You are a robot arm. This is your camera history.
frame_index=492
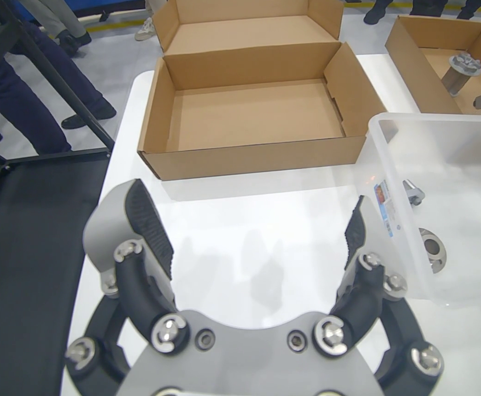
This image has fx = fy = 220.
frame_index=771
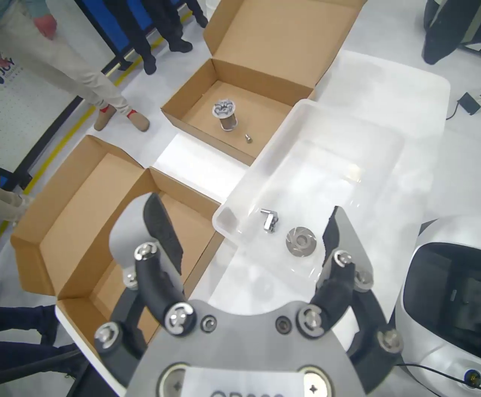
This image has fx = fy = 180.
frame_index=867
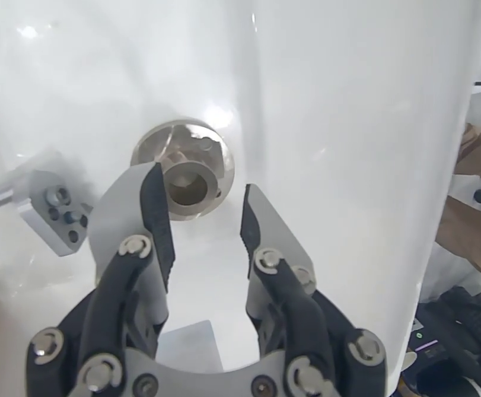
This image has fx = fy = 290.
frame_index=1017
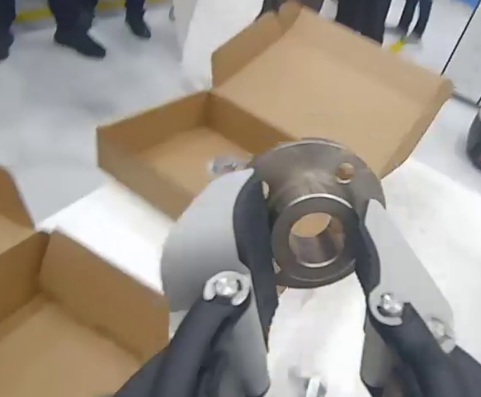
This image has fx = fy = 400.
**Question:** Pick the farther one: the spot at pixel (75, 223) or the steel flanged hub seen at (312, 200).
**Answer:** the spot at pixel (75, 223)

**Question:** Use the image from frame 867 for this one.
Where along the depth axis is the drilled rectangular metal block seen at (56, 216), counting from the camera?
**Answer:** 12.2 cm

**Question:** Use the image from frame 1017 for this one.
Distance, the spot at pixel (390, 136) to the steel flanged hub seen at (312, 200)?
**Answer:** 52.7 cm

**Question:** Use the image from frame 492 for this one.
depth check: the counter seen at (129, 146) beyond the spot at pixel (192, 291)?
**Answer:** yes

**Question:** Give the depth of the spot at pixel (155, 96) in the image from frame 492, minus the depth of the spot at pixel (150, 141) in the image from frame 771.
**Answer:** -98.7 cm

